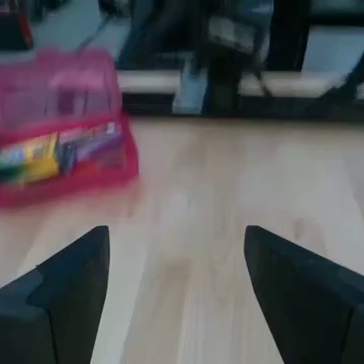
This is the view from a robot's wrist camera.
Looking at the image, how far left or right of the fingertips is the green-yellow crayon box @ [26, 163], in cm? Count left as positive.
17.6

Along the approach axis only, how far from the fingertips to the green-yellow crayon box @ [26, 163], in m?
0.326

